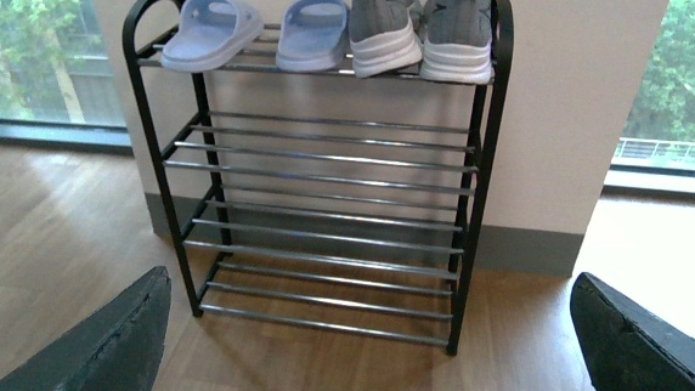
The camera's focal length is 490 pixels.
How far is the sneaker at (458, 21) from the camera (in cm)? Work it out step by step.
Physical span ~ 7.6 cm
Opposite edges: (424, 19), (489, 24)
Span in pixels = sqrt((489 - 424)**2 + (24 - 19)**2) = 65 px
Depth = focal length * physical span / span in pixels = 490 * 7.6 / 65 = 57.3 cm
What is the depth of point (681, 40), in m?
1.106
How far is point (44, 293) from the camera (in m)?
1.053
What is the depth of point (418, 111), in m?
0.854
